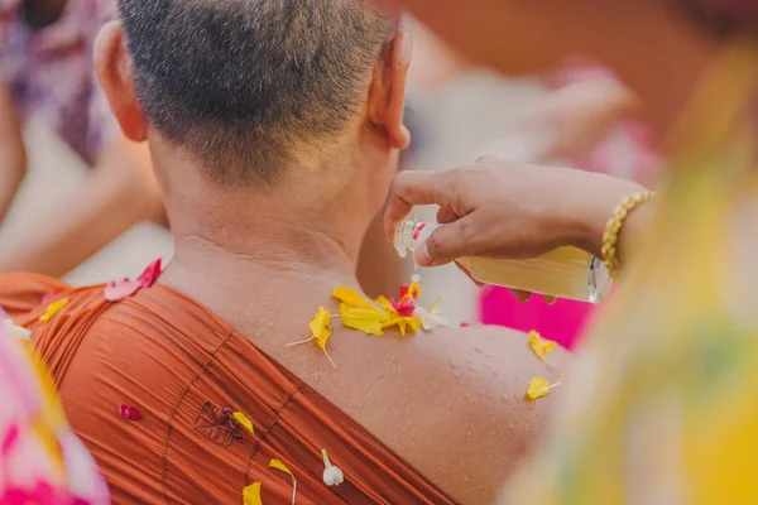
Range to the beaded bracelet?
a. 861 millimeters
b. 613 millimeters

a. 861 millimeters

Find the real distance, not the image one, between the clear plastic bottle at (526, 274) and the beaded bracelet at (617, 229).
a. 331 millimeters
b. 201 millimeters
c. 122 millimeters
d. 74 millimeters

b. 201 millimeters

Estimate how far from the lens the clear plastic bottle at (526, 274) is.
a. 1058 millimeters
b. 1641 millimeters

a. 1058 millimeters

What is the longest dimension of the clear plastic bottle at (526, 274)?
a. 243 millimeters
b. 602 millimeters
c. 154 millimeters
d. 383 millimeters

c. 154 millimeters

